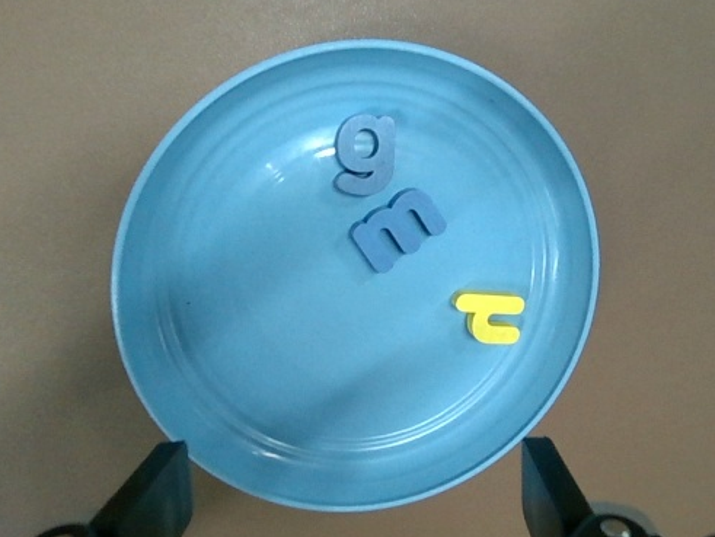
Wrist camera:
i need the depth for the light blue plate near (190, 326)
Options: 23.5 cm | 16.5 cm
23.5 cm
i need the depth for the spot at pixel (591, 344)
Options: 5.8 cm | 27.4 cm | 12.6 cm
27.4 cm
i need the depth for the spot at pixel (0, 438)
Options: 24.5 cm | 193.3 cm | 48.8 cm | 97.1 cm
24.5 cm
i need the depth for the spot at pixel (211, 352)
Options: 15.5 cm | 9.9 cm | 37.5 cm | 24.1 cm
24.1 cm
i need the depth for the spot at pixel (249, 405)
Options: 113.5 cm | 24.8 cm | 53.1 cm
24.8 cm
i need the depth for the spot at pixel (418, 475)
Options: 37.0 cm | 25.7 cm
25.7 cm
